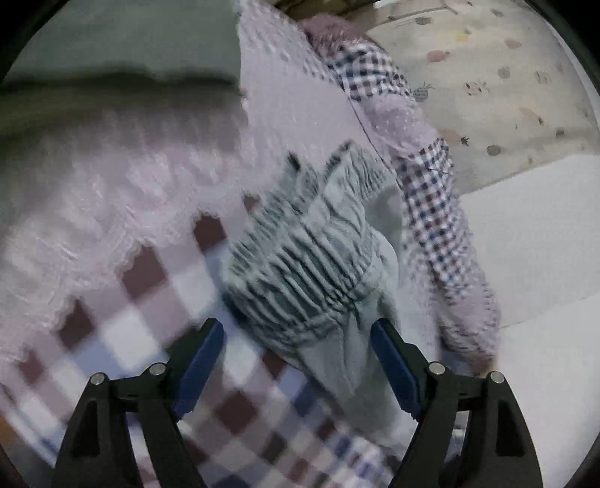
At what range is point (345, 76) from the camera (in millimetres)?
552

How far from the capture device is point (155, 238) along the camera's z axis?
10.4 cm

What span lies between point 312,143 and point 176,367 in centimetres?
30.1

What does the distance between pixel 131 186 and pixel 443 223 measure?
0.89m

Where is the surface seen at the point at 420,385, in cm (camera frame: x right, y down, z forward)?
(4.4, 4.4, 6.5)

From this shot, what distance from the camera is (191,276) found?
117 mm

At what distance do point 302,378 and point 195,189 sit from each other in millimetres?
155

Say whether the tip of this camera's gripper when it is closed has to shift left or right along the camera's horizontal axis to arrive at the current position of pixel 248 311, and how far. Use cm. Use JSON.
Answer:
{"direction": "left", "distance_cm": 2.6}

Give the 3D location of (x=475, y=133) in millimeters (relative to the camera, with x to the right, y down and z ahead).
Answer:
(947, -668, 797)

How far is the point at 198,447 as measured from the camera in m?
0.09

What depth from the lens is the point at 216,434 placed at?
10.1cm

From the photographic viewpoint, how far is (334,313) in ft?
0.39

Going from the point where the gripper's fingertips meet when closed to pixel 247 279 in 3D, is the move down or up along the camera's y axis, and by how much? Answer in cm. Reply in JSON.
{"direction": "up", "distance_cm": 2.5}

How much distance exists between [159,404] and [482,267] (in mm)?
1560

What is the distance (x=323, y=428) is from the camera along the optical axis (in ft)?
0.56

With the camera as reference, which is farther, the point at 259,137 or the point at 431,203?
the point at 431,203

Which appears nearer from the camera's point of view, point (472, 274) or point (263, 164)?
point (263, 164)

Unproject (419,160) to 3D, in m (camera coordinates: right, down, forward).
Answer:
(0.401, -0.328, 0.624)

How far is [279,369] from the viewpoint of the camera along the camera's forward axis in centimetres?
15.0

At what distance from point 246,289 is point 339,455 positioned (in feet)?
0.71

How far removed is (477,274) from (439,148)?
0.60 meters

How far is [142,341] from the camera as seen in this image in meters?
0.09

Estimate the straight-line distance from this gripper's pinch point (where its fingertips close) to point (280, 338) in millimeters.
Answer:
15

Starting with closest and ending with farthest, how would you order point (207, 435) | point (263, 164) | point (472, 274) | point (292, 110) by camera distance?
1. point (207, 435)
2. point (263, 164)
3. point (292, 110)
4. point (472, 274)

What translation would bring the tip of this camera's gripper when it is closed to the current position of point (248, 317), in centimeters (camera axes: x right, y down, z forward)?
(-3.0, 0.1, 1.0)

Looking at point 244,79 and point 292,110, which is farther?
point 292,110

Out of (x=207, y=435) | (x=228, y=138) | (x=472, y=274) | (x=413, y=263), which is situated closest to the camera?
(x=207, y=435)
